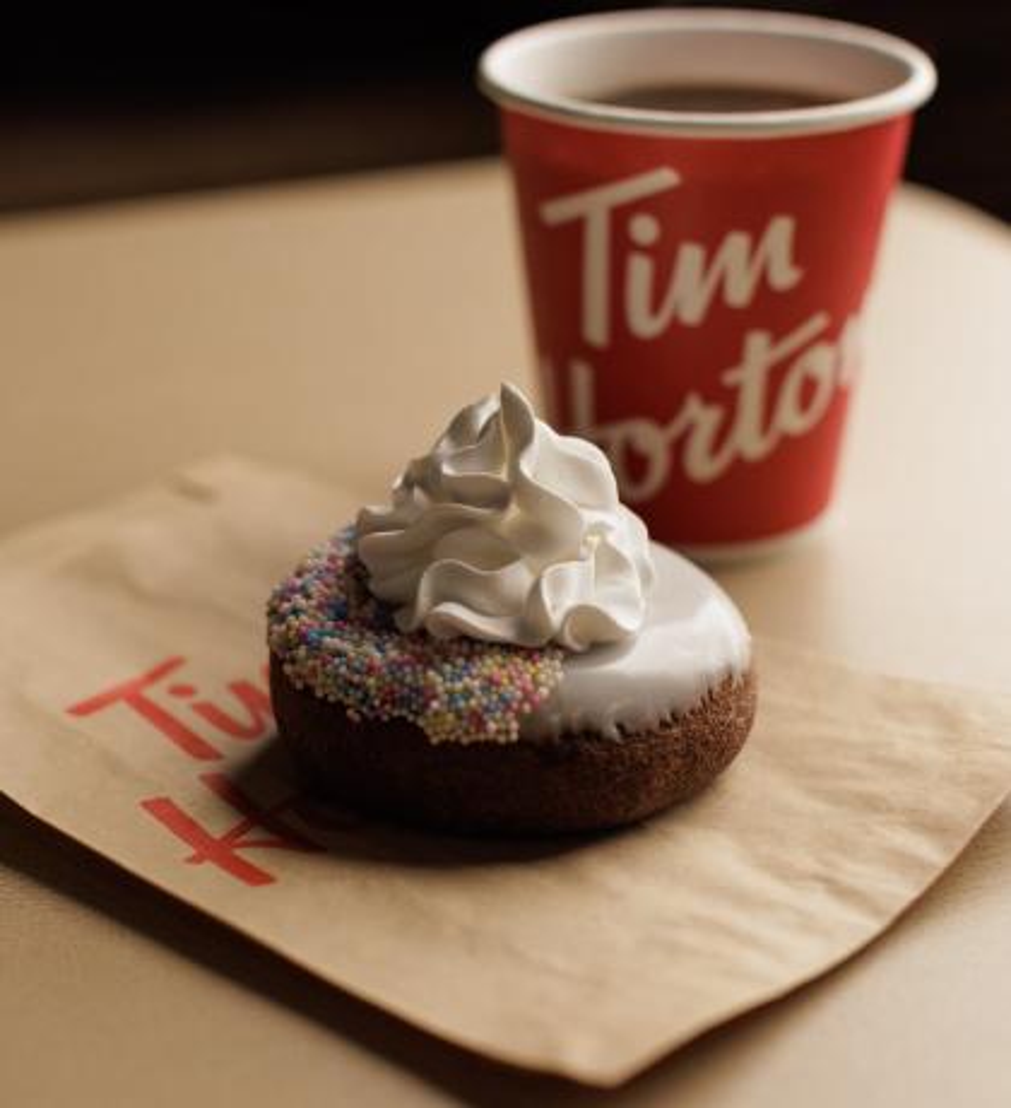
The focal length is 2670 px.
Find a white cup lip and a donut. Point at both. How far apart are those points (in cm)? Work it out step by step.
White cup lip: pixel (713, 119), depth: about 49.3 cm
Donut: pixel (504, 709), depth: about 42.4 cm
Gap across the image: about 11.2 cm
Depth gap = 49.3 - 42.4 = 6.9 cm
Distance = sqrt(gap across the image^2 + depth gap^2) = sqrt(11.2^2 + 6.9^2) = 13.2 cm
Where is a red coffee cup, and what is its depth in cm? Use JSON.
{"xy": [706, 246], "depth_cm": 50.7}
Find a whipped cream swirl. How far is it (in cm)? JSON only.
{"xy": [509, 535], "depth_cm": 44.4}
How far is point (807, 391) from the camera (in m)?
0.528
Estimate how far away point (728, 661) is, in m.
0.444
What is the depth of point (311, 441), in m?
0.600
